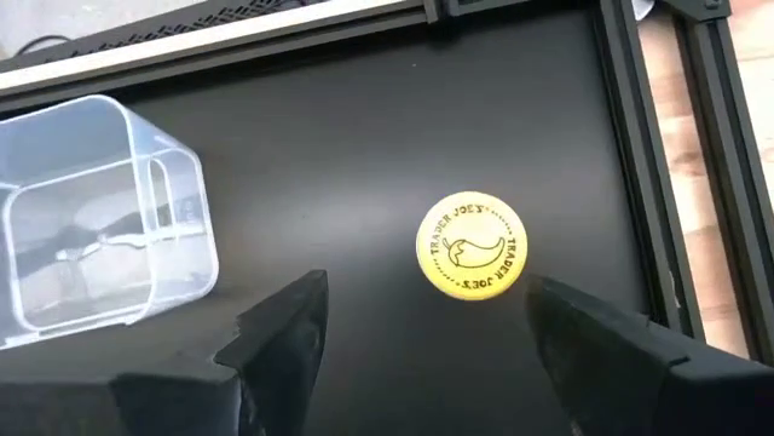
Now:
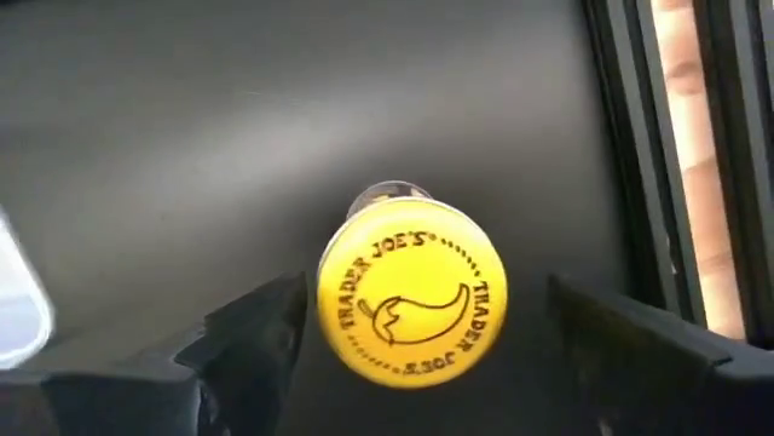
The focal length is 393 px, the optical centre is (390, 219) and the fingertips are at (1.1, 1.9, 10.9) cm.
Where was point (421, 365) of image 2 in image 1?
[472, 282]
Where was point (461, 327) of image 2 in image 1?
[498, 263]
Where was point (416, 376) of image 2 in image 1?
[468, 289]
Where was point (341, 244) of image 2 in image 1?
[436, 210]
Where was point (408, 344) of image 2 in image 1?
[466, 267]
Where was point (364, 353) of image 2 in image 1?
[441, 270]
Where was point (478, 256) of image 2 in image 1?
[511, 223]
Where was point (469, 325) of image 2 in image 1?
[503, 262]
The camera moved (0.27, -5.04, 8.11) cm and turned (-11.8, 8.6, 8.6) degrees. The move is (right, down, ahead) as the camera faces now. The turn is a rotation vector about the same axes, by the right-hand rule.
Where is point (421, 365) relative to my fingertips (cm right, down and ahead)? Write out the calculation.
In image 1: (472, 282)
Lens distortion: small
Without the rotation = (472, 282) rotated by (11.8, -8.6, -8.6) degrees = (414, 192)
Parallax in y = 192 - 365 = -173 px
Pixels from centre = 192 - 219 = -27 px
Depth = (focal length * move down - pixels from centre * move ahead) / parallax = (393 * (-5.04) - (-27) * 8.11) / (-173) = (-1980.72 - (-218.97)) / (-173) = -1761.75 / (-173) = 10.2 cm
Right of the camera = (x - centre x) * depth / focal length = (421 - 390) * 10.2 / 393 = 0.8 cm
Down from the camera = (y - centre y) * depth / focal length = (365 - 219) * 10.2 / 393 = 3.8 cm
From the fingertips = (right, down, depth) - fingertips = (0.8, 3.8, 10.2) - (1.1, 1.9, 10.9) = (-0.3, 1.9, -0.7) cm
Between the fingers? maybe
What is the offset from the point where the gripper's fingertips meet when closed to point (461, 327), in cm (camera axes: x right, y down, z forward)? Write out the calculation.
In image 1: (498, 263)
Lens distortion: small
Without the rotation = (498, 263) rotated by (11.8, -8.6, -8.6) degrees = (436, 170)
Parallax in y = 170 - 327 = -157 px
Pixels from centre = 170 - 219 = -49 px
Depth = (focal length * move down - pixels from centre * move ahead) / parallax = (393 * (-5.04) - (-49) * 8.11) / (-157) = (-1980.72 - (-397.39)) / (-157) = -1583.33 / (-157) = 10.1 cm
Right of the camera = (x - centre x) * depth / focal length = (461 - 390) * 10.1 / 393 = 1.8 cm
Down from the camera = (y - centre y) * depth / focal length = (327 - 219) * 10.1 / 393 = 2.8 cm
From the fingertips = (right, down, depth) - fingertips = (1.8, 2.8, 10.1) - (1.1, 1.9, 10.9) = (0.7, 0.9, -0.8) cm
Between the fingers? yes
